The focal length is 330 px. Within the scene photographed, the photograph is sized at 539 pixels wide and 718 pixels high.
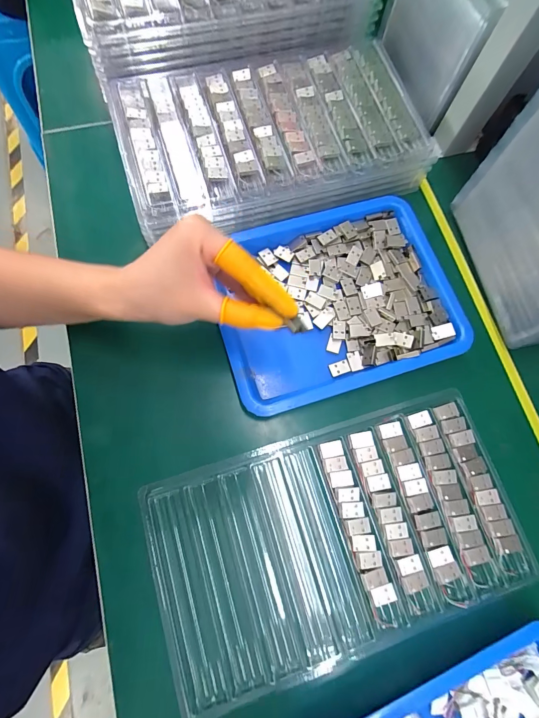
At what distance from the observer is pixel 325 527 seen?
0.273 m

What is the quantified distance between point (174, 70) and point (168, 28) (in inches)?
1.19

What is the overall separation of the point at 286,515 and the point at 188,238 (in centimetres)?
22.6

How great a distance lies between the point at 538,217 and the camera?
0.633 metres

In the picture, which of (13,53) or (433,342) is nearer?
(433,342)

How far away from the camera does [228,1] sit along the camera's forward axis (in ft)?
1.053

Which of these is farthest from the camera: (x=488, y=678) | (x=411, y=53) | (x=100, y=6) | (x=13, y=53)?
(x=13, y=53)

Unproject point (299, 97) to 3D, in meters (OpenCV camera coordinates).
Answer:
(0.031, -0.266, 0.339)

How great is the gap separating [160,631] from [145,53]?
1.681 ft

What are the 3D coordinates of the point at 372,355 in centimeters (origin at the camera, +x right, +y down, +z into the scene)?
(9.3, -0.3, 29.9)

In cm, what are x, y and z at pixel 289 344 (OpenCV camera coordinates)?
(1.9, -1.3, 31.0)

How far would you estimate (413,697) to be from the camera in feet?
0.747

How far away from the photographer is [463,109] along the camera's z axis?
0.345 metres

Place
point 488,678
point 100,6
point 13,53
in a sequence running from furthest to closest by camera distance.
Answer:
point 13,53 → point 100,6 → point 488,678

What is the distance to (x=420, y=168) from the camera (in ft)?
1.114

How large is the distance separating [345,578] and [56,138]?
1.748ft

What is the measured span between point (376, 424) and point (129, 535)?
225 mm

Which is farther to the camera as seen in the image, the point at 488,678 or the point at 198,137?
the point at 198,137

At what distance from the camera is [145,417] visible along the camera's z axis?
1.012ft

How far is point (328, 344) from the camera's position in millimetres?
309

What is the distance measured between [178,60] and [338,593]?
1.690 ft

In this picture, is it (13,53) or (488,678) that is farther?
(13,53)

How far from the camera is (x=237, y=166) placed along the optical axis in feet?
1.024
